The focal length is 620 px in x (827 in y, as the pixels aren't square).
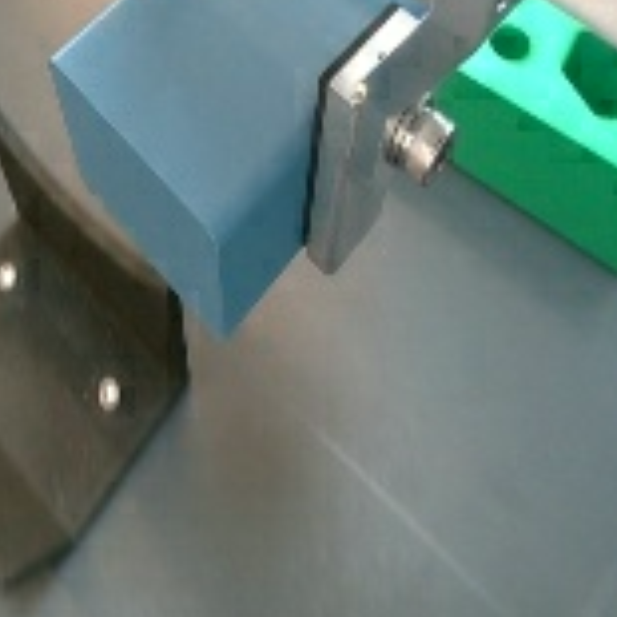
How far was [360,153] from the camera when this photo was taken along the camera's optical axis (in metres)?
0.112

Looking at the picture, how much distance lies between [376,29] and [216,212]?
0.036 metres

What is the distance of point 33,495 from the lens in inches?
10.37

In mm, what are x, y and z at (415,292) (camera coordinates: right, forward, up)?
(54, 332, 7)

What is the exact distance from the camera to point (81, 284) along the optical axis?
0.305 meters

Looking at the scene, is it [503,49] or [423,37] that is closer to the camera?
[423,37]

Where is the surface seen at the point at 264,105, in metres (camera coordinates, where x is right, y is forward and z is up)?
(-0.008, 0.112, 0.028)

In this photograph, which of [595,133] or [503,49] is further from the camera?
[503,49]

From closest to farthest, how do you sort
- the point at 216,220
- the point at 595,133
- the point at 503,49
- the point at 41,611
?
the point at 216,220 → the point at 41,611 → the point at 595,133 → the point at 503,49

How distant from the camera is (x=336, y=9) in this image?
122 mm

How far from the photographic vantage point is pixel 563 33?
0.341 metres

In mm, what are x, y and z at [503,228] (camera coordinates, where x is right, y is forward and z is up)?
(104, 353, 33)

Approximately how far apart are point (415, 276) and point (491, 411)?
0.063 metres

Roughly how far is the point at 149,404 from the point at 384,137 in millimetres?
202

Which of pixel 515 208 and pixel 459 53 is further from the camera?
pixel 515 208

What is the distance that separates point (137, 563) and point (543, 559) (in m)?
0.175

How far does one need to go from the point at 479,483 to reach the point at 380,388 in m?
0.054

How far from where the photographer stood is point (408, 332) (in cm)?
32.3

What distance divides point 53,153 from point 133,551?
0.181 metres

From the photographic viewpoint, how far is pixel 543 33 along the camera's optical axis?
340mm

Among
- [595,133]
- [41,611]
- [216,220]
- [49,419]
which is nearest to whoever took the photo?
[216,220]

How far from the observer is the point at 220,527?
0.277m

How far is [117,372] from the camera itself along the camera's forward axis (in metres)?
0.291
